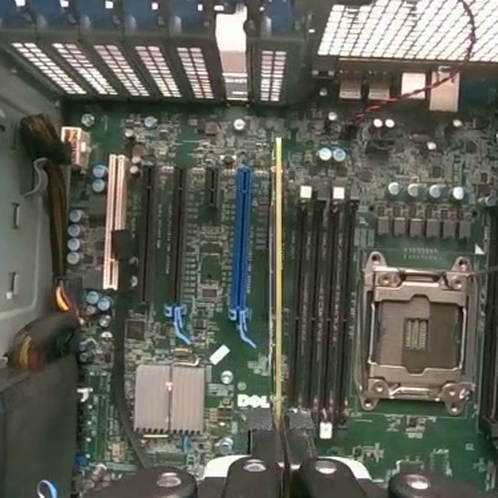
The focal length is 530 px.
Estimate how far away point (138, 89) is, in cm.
31.8
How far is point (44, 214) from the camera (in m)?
0.325
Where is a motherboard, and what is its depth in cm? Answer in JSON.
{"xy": [381, 295], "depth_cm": 33.2}
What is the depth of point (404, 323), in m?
0.334
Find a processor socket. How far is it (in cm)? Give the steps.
Pixel: (417, 315)
Edge pixels: (413, 398), (419, 269)
Size in the image = √((419 - 413)² + (398 - 269)²) = 129 px
True size ≈ 8.2 cm
Distance from the camera = focal length · true size / size in the image = 530 · 8.2 / 129 = 33.7 cm
